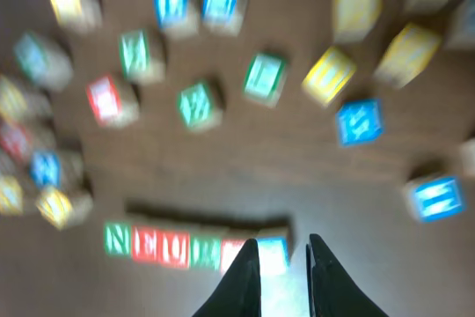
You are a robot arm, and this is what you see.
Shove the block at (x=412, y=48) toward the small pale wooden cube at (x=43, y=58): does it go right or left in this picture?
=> left
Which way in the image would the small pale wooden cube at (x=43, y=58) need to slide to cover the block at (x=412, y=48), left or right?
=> right
